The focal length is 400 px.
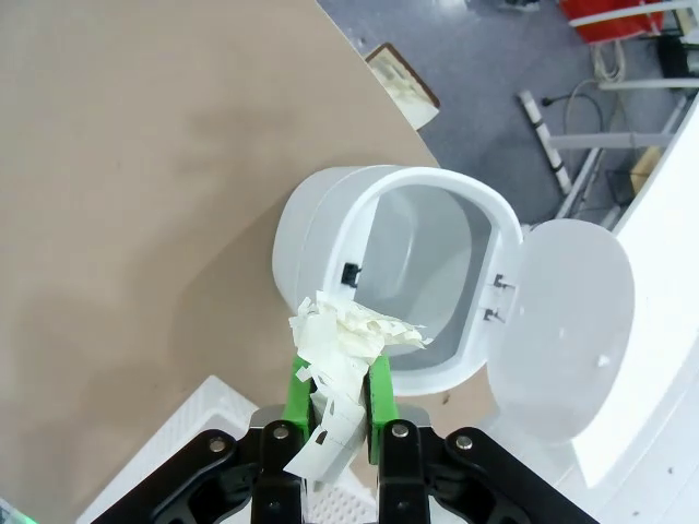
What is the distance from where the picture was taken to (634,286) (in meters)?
0.14

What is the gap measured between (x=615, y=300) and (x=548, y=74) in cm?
178.2

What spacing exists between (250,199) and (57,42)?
217 millimetres

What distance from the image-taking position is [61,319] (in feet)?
0.87

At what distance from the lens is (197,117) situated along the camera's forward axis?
0.890 ft

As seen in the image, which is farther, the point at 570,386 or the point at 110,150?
the point at 110,150

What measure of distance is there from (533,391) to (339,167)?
0.740 feet

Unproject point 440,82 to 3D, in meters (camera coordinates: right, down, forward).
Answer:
(0.328, -0.685, 1.285)

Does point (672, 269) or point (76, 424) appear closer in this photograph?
point (76, 424)

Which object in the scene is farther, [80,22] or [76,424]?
[76,424]

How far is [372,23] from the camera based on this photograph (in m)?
1.14

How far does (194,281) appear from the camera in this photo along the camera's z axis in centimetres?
30.1

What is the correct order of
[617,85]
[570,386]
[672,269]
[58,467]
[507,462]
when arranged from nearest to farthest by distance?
[507,462] < [570,386] < [58,467] < [672,269] < [617,85]

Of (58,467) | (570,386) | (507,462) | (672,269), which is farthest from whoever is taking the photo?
(672,269)

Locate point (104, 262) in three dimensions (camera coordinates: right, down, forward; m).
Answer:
(-0.193, -0.008, 0.271)

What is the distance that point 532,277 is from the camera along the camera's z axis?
214 mm

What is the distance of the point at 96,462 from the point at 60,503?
0.305ft

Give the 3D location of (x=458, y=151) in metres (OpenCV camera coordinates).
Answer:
(0.402, -0.451, 1.382)

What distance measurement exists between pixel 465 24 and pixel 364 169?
142.9 centimetres

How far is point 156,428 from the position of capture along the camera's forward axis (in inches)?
12.47

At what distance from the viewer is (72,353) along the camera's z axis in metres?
0.27

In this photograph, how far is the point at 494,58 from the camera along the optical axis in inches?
53.03

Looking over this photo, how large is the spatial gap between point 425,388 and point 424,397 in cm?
19.3
